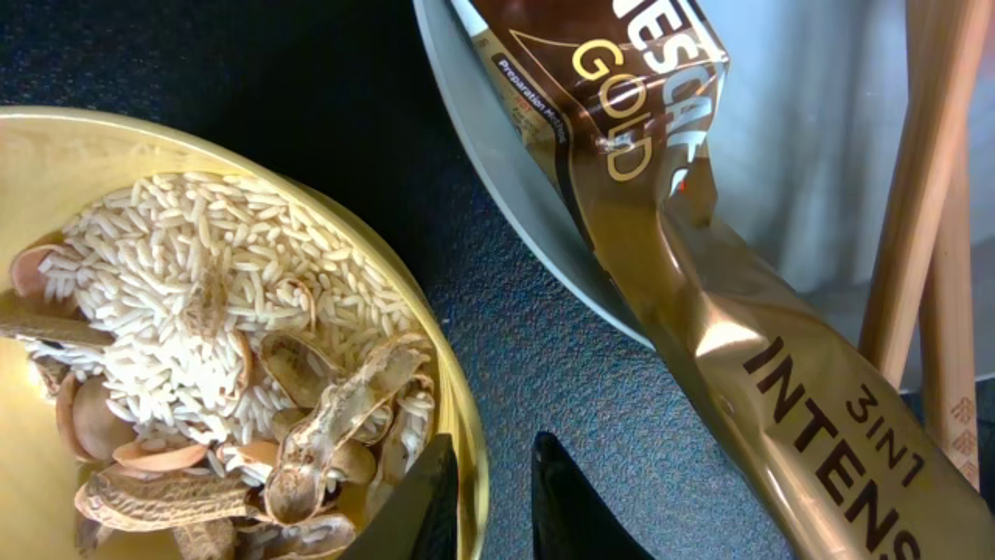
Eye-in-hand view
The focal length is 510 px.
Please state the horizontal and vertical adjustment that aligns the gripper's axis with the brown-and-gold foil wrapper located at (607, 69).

Right 0.8 in, then up 2.6 in.

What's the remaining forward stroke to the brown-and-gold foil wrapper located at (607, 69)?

0.9 in.

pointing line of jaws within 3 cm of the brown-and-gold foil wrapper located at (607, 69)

No.

